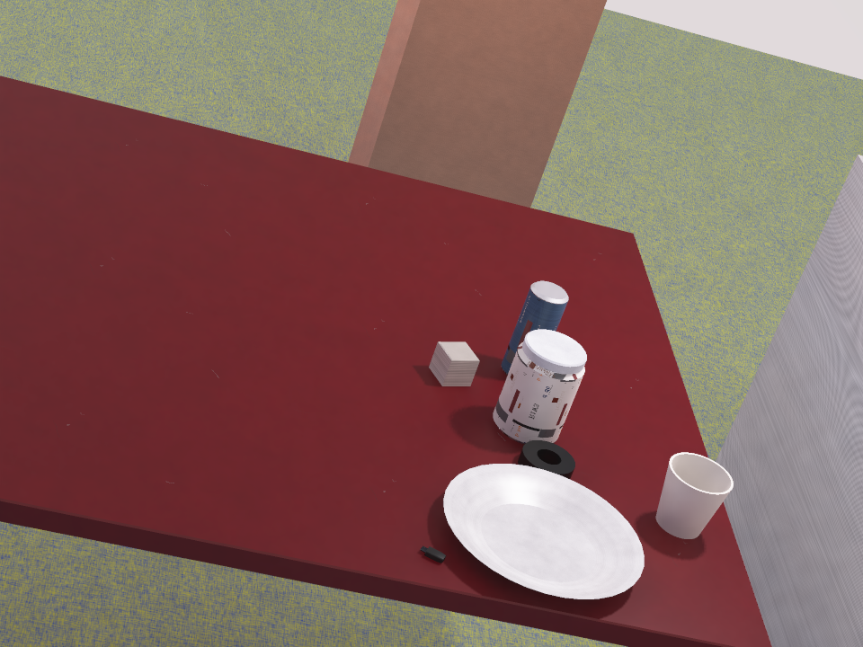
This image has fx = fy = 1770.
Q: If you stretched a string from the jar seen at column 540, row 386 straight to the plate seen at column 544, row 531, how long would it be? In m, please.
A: About 0.20 metres apart.
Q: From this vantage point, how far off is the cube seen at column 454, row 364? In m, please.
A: The cube seen at column 454, row 364 sits about 2.30 metres away.
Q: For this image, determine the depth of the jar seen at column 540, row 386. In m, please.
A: Maybe 2.20 metres.
